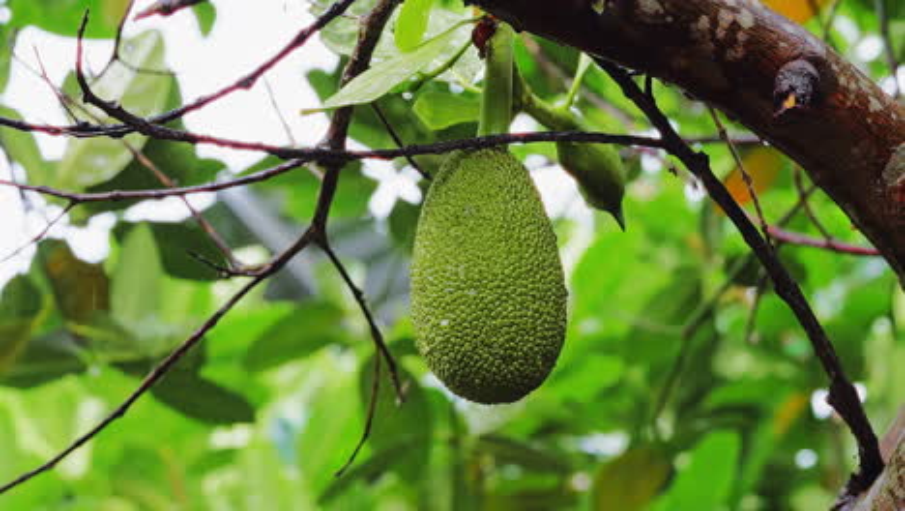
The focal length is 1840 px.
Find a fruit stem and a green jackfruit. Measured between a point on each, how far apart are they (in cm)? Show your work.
Fruit stem: at (497, 84), depth ≈ 178.3 cm
Green jackfruit: at (488, 279), depth ≈ 166.3 cm
Gap across the image ≈ 18.8 cm
Depth gap = 178.3 - 166.3 = 12.0 cm
Straight-line distance = √(gap across the image² + depth gap²) = √(18.8² + 12.0²) = 22.3 cm
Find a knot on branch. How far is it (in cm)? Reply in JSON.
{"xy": [795, 88], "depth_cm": 149.0}
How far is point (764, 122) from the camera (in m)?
1.525
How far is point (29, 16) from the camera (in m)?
2.390
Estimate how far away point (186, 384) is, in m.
2.289
